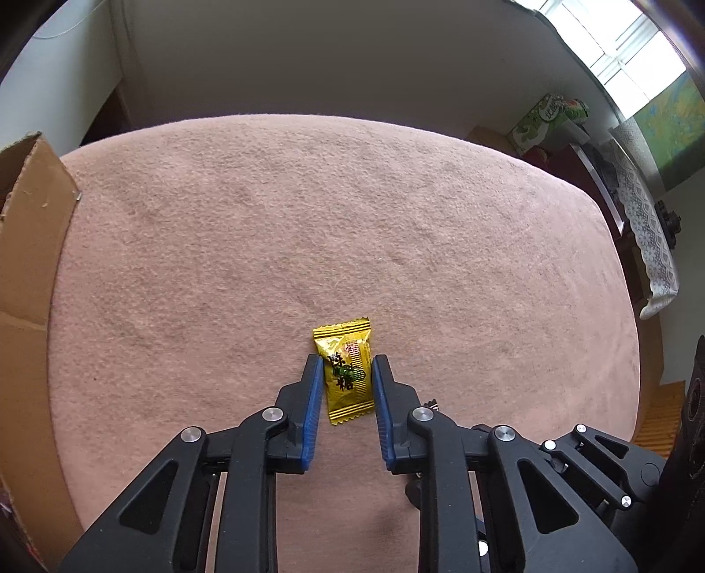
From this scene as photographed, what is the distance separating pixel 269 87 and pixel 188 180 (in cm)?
52.6

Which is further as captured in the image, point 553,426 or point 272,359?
point 553,426

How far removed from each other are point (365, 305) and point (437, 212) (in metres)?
0.083

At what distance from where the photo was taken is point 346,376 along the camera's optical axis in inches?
4.71

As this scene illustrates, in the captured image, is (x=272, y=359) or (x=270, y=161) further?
(x=270, y=161)

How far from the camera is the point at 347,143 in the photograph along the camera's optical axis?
16.5cm

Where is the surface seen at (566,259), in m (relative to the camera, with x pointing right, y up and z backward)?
(0.221, 0.034, -0.206)

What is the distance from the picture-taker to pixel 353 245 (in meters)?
0.145

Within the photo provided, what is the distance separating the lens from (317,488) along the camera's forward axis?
107mm

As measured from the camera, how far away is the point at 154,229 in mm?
118

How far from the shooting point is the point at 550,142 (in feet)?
1.815

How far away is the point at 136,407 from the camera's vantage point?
0.094m

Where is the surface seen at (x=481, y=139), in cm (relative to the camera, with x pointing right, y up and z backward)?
(40.6, 46.6, -65.4)

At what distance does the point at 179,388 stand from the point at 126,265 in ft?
0.235

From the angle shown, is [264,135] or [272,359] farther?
[264,135]

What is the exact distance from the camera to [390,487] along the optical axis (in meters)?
0.115

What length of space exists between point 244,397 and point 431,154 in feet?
0.671

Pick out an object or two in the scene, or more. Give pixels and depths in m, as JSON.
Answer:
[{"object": "yellow sweet", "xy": [347, 370], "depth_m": 0.120}, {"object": "pink cloth", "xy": [353, 221], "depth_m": 0.149}]
